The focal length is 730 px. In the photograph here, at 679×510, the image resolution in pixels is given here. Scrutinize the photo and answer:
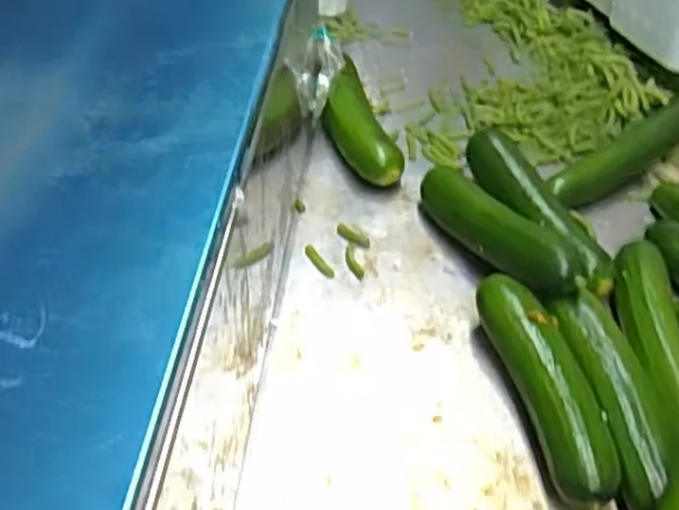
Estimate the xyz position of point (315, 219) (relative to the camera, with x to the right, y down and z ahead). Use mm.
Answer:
(-16, -24, 490)

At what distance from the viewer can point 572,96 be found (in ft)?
1.800

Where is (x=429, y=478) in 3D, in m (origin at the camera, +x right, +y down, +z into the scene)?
(0.045, 0.111, 0.368)

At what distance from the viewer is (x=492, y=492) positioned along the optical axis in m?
0.365

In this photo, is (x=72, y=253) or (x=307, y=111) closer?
(x=72, y=253)

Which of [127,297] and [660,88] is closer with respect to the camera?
[127,297]

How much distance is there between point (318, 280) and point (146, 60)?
0.618 feet

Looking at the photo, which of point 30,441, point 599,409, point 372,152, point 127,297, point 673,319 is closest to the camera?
point 30,441

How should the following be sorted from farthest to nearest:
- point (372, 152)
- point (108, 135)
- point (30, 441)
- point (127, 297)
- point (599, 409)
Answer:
point (372, 152) → point (599, 409) → point (108, 135) → point (127, 297) → point (30, 441)

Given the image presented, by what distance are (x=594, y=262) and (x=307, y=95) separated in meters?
0.221

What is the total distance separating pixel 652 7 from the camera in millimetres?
542

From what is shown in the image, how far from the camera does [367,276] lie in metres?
0.456

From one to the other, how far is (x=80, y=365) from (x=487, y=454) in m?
0.237

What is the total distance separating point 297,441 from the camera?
1.247 ft

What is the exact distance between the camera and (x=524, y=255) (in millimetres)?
420

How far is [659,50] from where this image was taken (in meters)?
0.542

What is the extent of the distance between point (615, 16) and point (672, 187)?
0.573 feet

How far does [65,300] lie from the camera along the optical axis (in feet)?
0.730

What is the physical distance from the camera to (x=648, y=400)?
36.9cm

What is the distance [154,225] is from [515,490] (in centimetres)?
23.0

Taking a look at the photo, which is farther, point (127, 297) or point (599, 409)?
point (599, 409)

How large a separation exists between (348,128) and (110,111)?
0.776 ft

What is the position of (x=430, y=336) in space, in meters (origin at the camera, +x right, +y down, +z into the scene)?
(0.053, 0.048, 0.428)
